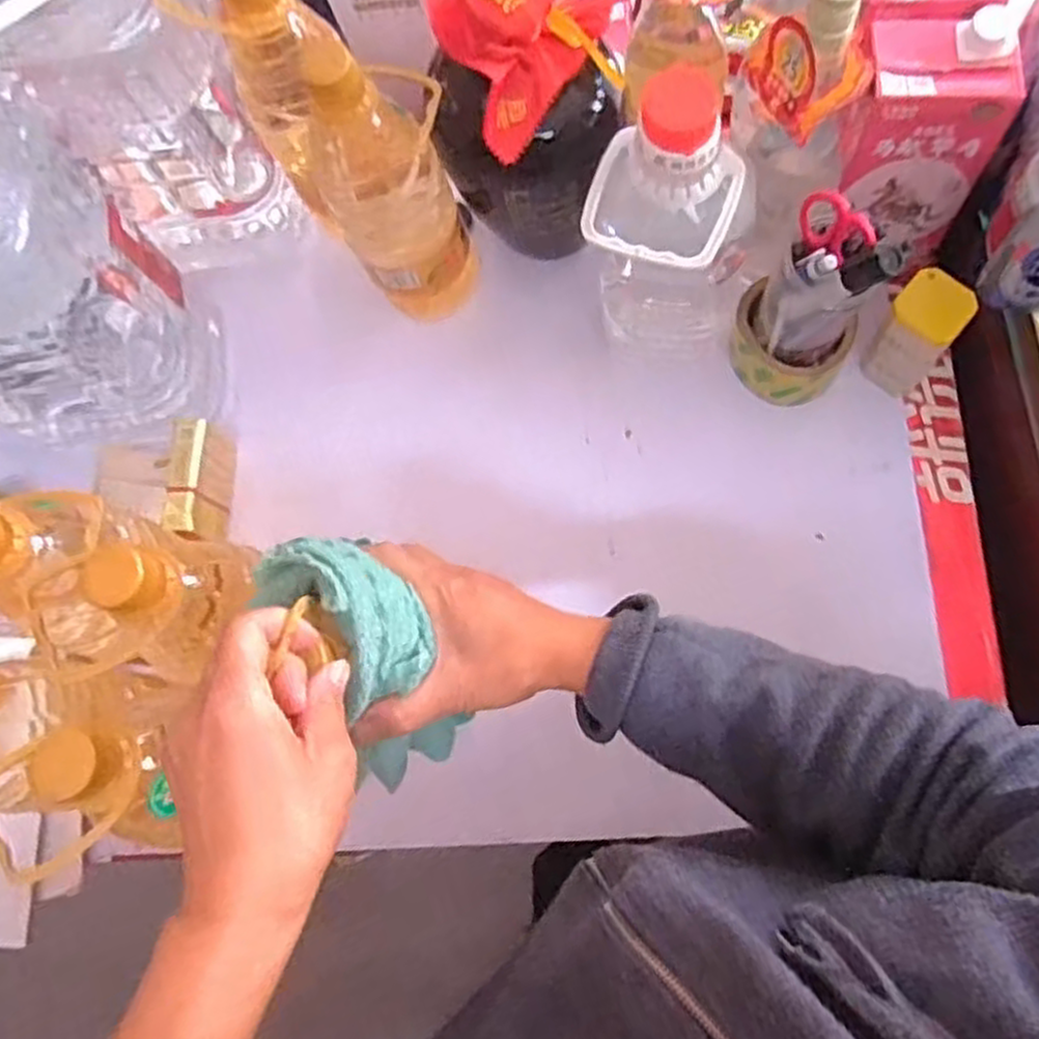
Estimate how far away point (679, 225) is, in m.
0.49
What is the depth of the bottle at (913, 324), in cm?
60.0
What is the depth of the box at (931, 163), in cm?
55.8
